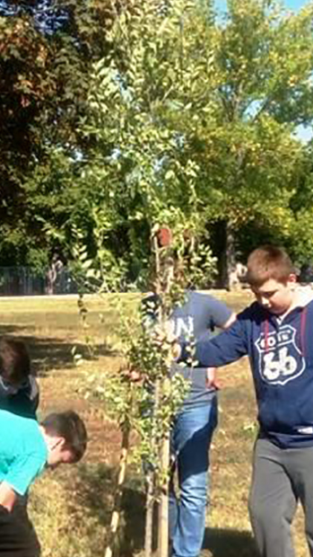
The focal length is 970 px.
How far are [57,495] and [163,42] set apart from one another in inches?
175

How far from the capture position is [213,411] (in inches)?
221

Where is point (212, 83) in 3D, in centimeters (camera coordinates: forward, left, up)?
(459, -26, 92)

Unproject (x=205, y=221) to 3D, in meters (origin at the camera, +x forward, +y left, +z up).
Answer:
(4.66, -0.24, 0.27)

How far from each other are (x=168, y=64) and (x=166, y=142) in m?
0.36

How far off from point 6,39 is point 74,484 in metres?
6.49

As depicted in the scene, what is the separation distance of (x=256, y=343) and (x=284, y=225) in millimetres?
46725

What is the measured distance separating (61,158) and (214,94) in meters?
1.01

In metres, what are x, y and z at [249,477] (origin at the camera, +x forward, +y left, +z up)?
(8.50, -0.82, -1.74)

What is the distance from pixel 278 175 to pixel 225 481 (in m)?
42.2

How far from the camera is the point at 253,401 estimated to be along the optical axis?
13.0 meters

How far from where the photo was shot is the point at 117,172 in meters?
4.64

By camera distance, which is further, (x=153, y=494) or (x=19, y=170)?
(x=19, y=170)

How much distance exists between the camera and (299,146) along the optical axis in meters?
50.6

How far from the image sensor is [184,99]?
4.54m

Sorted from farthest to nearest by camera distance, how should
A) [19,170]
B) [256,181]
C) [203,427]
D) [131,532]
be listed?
[256,181] > [19,170] > [131,532] > [203,427]

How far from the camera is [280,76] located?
49860mm

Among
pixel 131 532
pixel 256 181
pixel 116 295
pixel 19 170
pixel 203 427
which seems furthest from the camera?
pixel 256 181

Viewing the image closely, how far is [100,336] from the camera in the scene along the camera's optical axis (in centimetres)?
554

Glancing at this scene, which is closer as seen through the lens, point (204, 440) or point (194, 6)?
point (194, 6)

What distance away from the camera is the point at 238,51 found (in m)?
49.8

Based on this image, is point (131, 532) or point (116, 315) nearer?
point (116, 315)

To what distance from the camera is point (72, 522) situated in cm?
700
